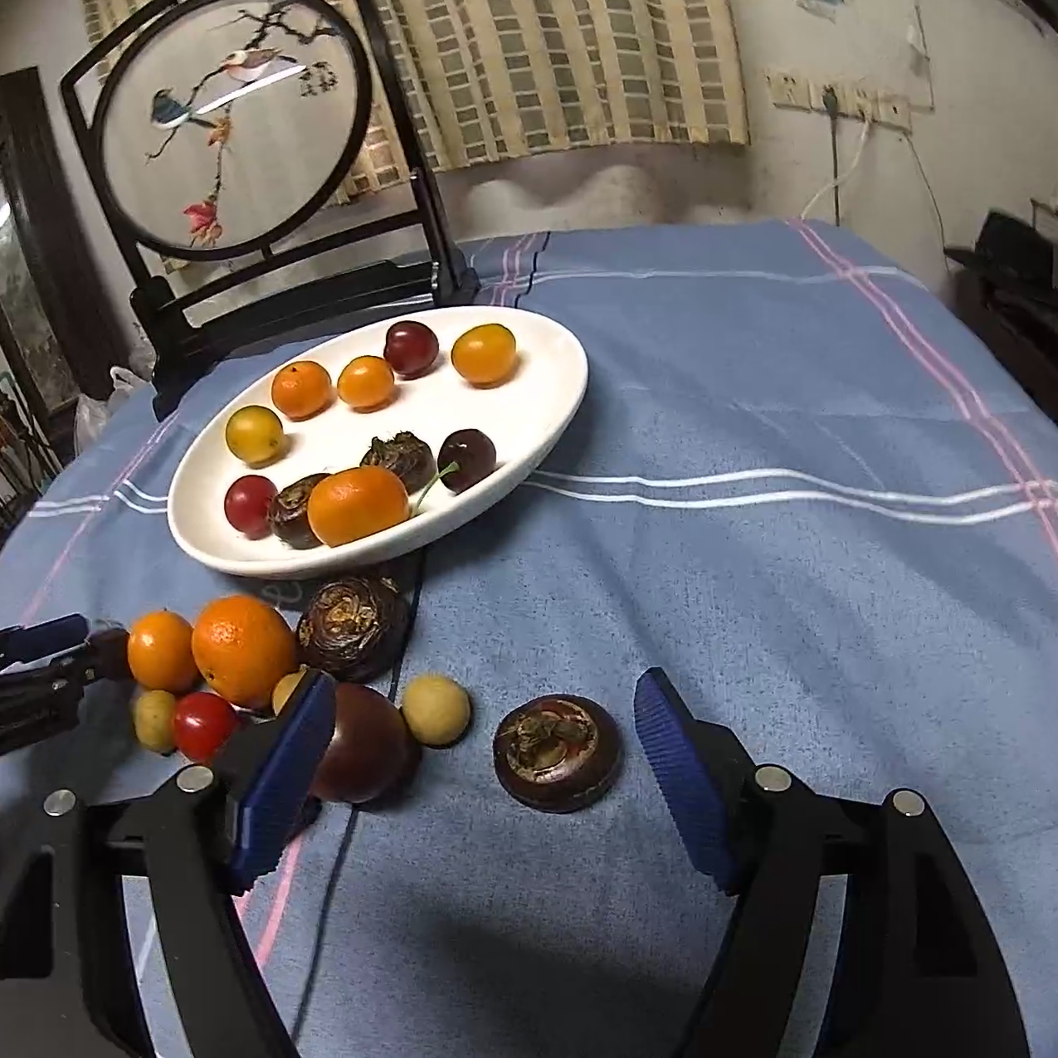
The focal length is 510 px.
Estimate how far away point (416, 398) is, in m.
0.319
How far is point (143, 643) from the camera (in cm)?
18.6
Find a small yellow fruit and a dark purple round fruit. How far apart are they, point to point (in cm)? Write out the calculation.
Small yellow fruit: pixel (435, 709), depth ≈ 15.4 cm
Dark purple round fruit: pixel (363, 743), depth ≈ 13.5 cm
Difference across the image ≈ 1.9 cm
Depth difference = 15.4 − 13.5 = 1.9 cm
Straight-line distance = √(difference across the image² + depth difference²) = √(1.9² + 1.9²) = 2.7 cm
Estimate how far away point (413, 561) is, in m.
0.222
